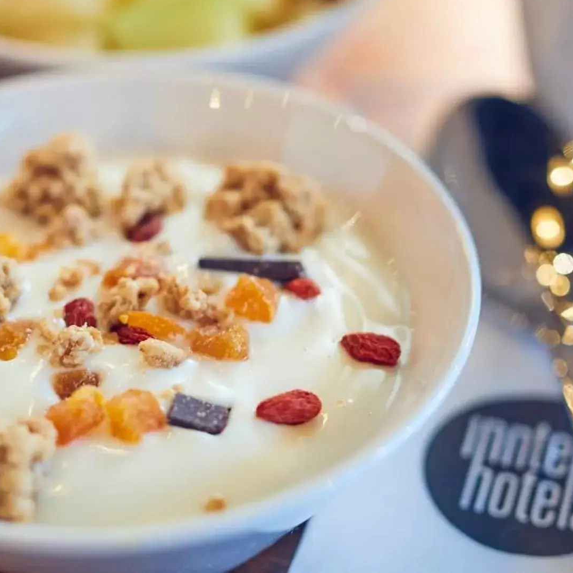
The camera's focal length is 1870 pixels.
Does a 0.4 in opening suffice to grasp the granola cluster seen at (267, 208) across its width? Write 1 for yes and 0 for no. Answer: 0
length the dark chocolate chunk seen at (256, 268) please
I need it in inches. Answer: 0.8 in
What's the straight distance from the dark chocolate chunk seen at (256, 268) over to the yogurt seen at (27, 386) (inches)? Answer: 1.9 in
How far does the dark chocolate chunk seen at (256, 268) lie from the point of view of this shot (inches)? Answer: 13.2 in
